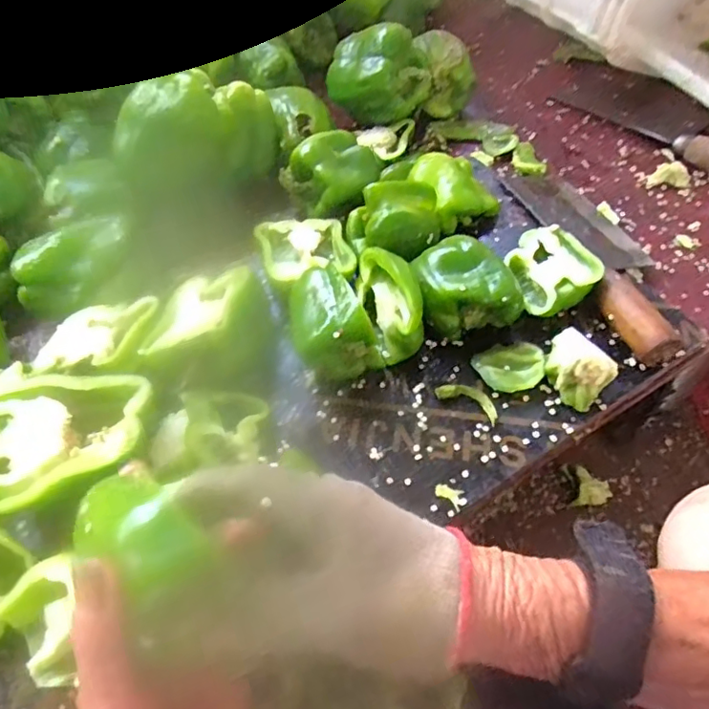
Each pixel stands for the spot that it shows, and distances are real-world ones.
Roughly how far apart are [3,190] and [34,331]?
0.133 m

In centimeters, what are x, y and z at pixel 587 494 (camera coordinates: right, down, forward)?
(31.2, 18.7, 76.2)

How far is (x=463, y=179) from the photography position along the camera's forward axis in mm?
535

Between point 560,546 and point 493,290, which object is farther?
point 560,546

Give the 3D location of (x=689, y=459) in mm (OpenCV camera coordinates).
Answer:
(462, 144, 785)

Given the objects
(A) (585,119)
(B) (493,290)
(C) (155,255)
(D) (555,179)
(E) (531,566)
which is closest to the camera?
(E) (531,566)

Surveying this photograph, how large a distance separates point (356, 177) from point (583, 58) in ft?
1.450

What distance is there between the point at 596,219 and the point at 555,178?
72 mm

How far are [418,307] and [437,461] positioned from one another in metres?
0.111

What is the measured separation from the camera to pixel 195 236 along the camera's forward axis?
20.96 inches

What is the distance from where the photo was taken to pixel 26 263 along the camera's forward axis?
1.582 ft

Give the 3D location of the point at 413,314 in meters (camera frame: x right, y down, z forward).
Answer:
(0.043, -0.029, 0.415)

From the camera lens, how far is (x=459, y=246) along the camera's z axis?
0.455 m

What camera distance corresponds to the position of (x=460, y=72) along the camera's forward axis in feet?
2.113

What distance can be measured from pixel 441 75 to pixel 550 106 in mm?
156

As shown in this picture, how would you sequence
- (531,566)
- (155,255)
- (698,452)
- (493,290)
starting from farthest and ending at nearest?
(698,452) → (155,255) → (493,290) → (531,566)

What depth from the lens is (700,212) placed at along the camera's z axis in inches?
22.41

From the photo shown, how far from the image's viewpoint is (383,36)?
0.601 metres

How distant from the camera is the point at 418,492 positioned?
15.34 inches

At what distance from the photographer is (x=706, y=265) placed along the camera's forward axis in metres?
0.528

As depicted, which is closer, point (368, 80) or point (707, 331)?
point (707, 331)

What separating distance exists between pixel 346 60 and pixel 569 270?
346 millimetres

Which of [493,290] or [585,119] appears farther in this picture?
[585,119]
